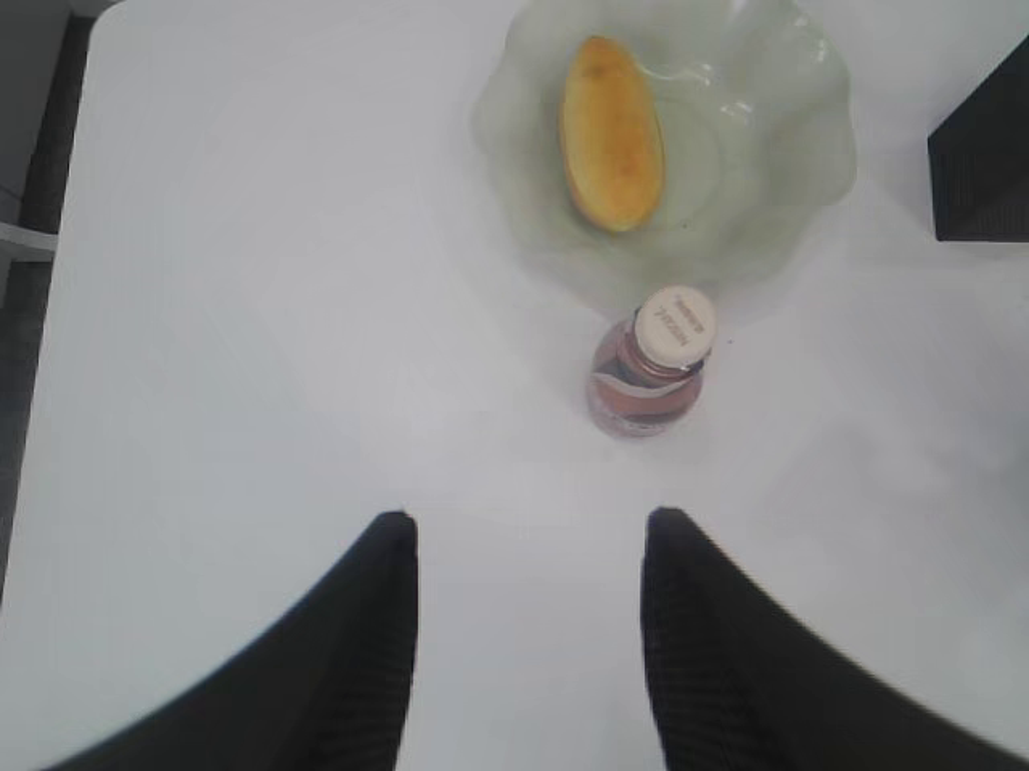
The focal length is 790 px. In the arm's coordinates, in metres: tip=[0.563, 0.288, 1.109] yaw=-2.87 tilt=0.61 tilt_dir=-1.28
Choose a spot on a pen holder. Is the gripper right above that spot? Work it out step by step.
Pen holder: pixel (984, 161)
Going straight down, the gripper lands at: (525, 554)
Error right in the image ≈ 0.254 m
Error up in the image ≈ 0.218 m
Image right, in the arm's axes = (cos(yaw), sin(yaw)) = (cos(-2.87), sin(-2.87)) = (-0.963, -0.268)
Image up, in the arm's axes = (-sin(yaw), cos(yaw)) = (0.268, -0.963)
Move = error right × image right + error up × image up = 0.254 × (-0.963, -0.268) + 0.218 × (0.268, -0.963) = (-0.186, -0.278) m
Goal = tip + move = (0.563, 0.288) + (-0.186, -0.278) = (0.377, 0.010) m
Distance to move = √((-0.186)² + (-0.278)²) = 0.334 m
Lined up (within 0.02 m)? 0.334 ≥ 0.02, so no
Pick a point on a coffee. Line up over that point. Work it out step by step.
Coffee: pixel (651, 362)
Going straight down, the gripper lands at: (525, 554)
Error right in the image ≈ 0.051 m
Error up in the image ≈ 0.079 m
Image right, in the arm's axes = (cos(yaw), sin(yaw)) = (cos(-2.87), sin(-2.87)) = (-0.963, -0.268)
Image up, in the arm's axes = (-sin(yaw), cos(yaw)) = (0.268, -0.963)
Move = error right × image right + error up × image up = 0.051 × (-0.963, -0.268) + 0.079 × (0.268, -0.963) = (-0.028, -0.090) m
Goal = tip + move = (0.563, 0.288) + (-0.028, -0.090) = (0.535, 0.198) m
Distance to move = √((-0.028)² + (-0.090)²) = 0.094 m
Already lined up (within 0.02 m)? 0.094 ≥ 0.02, so no
